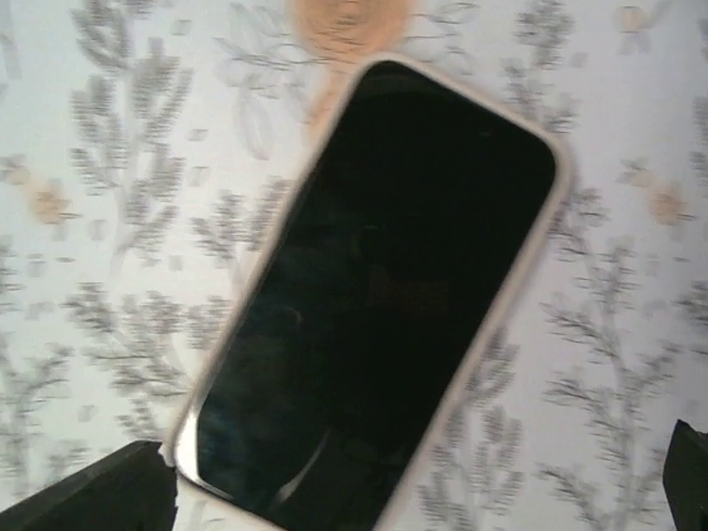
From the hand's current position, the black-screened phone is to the left.
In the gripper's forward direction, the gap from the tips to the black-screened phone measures 84 millimeters.
